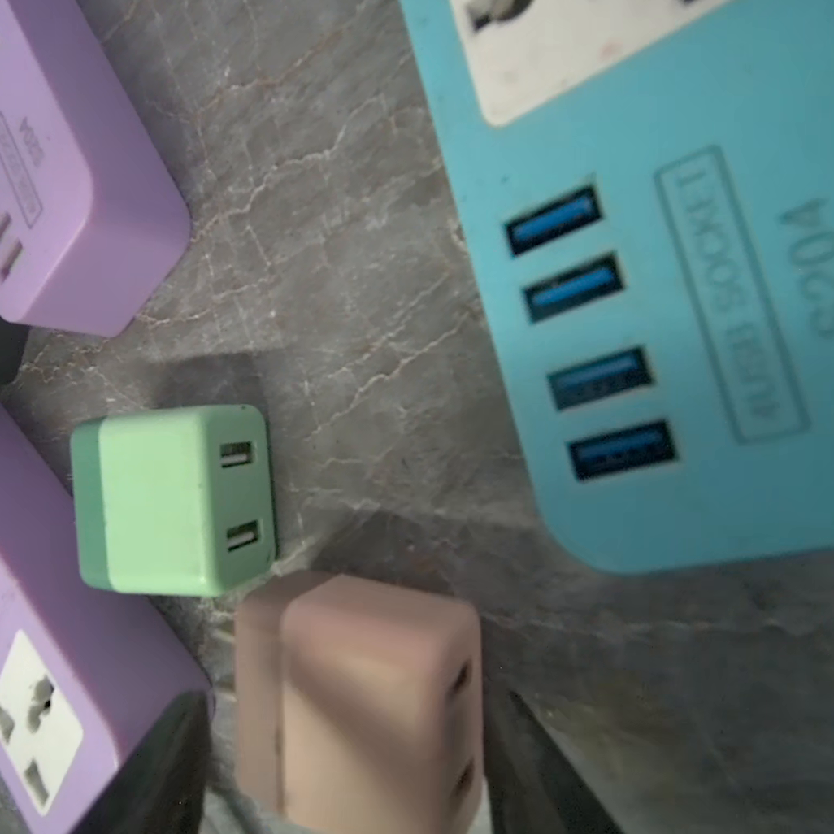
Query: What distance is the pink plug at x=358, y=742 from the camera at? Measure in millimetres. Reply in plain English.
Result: From the viewpoint of this photo, the pink plug at x=358, y=742 is 95 millimeters away.
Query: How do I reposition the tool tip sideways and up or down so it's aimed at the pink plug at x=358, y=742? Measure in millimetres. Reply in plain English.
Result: To point right at the pink plug at x=358, y=742, I need to shift 3 millimeters right and 3 millimeters down.
